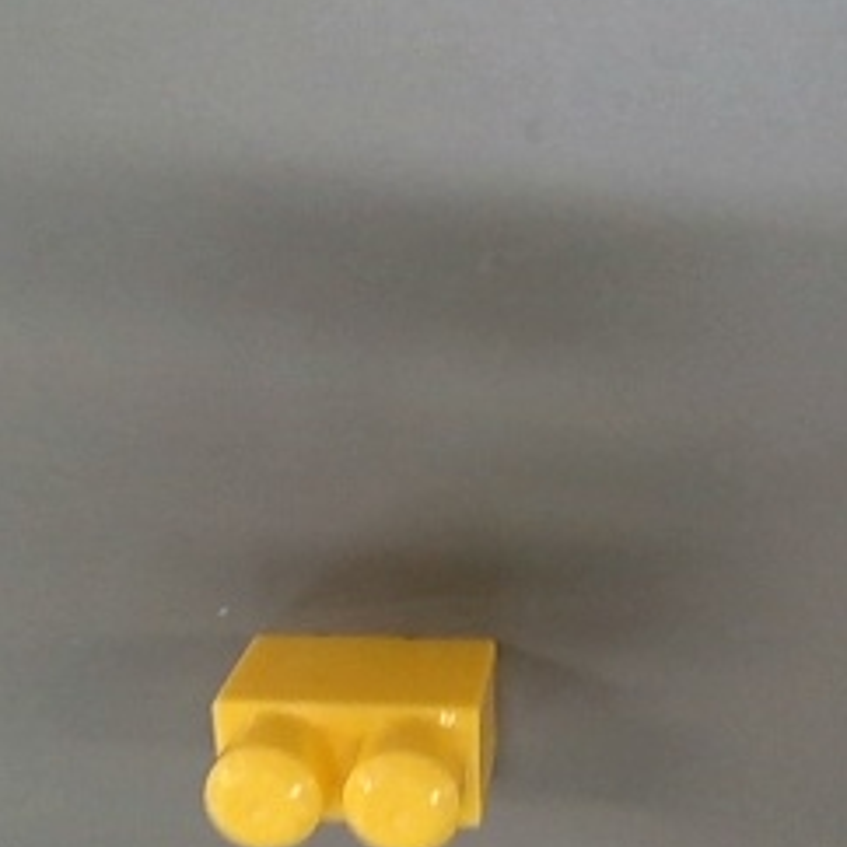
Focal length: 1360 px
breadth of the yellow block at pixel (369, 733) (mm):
63
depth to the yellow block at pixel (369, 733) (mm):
309
